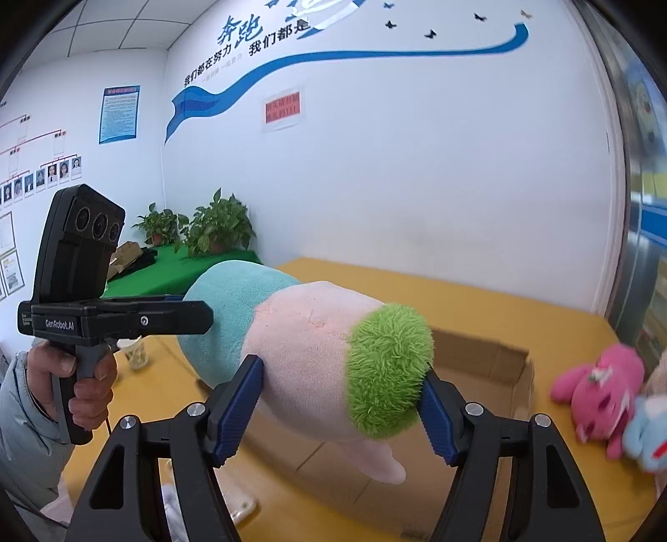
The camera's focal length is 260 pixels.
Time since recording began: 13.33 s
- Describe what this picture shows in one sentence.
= A gripper holds a blue, pink and green plush toy over an open cardboard box on a yellowish table, while a person's hand holds another black device at the left and more plush toys sit at the right.
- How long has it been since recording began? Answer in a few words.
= 13.33 s
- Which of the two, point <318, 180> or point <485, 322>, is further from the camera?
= point <318, 180>
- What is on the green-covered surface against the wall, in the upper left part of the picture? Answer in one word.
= Plants
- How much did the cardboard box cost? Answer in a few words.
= Can't tell from the photo.
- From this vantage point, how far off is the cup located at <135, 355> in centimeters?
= 44.0
